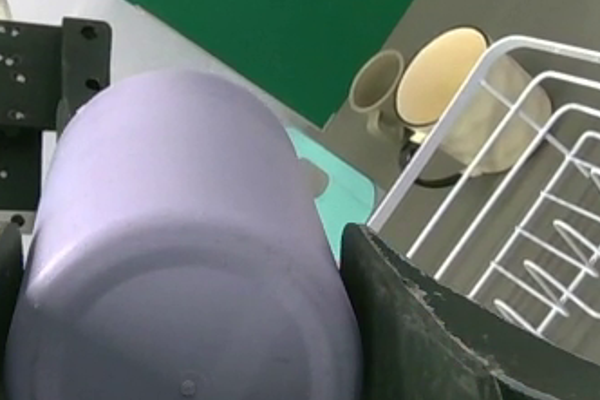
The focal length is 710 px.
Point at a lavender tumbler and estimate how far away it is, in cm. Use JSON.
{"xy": [185, 342], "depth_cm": 11.3}
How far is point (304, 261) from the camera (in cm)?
11.3
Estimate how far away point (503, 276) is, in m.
0.499
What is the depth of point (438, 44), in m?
0.559
